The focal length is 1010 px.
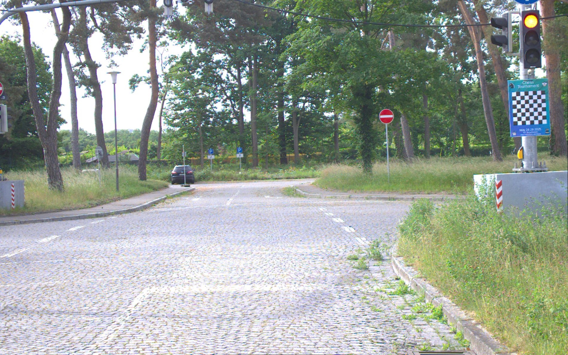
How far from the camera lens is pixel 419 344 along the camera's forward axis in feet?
28.2

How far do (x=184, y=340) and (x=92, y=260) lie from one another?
799 centimetres

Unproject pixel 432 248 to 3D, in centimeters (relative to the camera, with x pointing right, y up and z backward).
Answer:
(198, -97, -1338)

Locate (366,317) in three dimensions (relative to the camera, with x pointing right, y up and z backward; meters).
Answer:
(0.81, -1.38, -9.77)

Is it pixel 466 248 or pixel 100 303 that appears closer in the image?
pixel 100 303

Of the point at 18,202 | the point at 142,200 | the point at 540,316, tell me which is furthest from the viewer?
the point at 142,200

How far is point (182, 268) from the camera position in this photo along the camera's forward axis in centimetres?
1429

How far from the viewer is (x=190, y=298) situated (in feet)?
36.6

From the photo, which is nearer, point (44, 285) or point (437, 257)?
point (437, 257)

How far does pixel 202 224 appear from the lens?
24022 millimetres

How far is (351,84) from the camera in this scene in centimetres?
4566

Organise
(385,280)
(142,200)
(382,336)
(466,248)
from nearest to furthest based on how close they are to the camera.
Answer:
(382,336) → (466,248) → (385,280) → (142,200)

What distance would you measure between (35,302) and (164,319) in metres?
2.43

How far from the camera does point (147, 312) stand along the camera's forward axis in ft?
33.1

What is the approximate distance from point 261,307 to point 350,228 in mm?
11080

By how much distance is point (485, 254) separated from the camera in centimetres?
1123

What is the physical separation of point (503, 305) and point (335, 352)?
173 cm

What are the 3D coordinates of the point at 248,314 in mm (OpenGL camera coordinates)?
(-335, -1375, -9988)

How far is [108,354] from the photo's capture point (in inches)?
313

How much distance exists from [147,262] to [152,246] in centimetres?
292

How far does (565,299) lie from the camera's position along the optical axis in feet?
27.4

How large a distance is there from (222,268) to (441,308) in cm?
474

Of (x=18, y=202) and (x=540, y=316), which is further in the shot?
(x=18, y=202)
